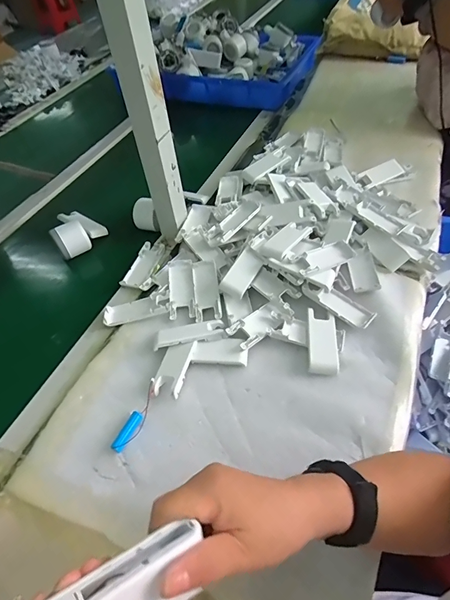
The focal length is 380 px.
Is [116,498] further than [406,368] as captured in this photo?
No

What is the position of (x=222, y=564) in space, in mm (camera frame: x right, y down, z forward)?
(-2, 159, 227)

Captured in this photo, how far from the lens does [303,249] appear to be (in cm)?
59.5

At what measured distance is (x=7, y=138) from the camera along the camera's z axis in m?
0.98

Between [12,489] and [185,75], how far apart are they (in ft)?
3.11

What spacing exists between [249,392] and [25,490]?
0.921 ft

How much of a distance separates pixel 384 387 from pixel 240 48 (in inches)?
37.60

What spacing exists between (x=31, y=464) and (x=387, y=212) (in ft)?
2.08

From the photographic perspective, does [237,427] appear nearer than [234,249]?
Yes

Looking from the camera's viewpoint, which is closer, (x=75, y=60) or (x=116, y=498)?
(x=116, y=498)

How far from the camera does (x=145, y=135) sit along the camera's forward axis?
53.1 centimetres

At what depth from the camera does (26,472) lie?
1.435 ft

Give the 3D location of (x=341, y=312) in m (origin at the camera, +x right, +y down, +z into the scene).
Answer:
(0.165, 0.018, 0.535)

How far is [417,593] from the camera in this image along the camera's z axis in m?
0.44

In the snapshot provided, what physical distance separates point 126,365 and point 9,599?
0.26 metres

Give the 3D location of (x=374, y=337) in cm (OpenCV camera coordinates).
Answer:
(20.4, 5.1, 51.5)

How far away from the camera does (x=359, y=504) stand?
28.8cm

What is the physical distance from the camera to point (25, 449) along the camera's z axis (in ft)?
1.50

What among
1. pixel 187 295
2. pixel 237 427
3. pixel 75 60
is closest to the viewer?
pixel 237 427

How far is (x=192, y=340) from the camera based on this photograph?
20.47 inches

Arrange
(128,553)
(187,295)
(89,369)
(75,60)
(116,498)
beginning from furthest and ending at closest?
(75,60), (187,295), (89,369), (116,498), (128,553)

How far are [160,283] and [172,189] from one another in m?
0.15

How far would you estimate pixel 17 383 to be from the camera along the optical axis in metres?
0.86
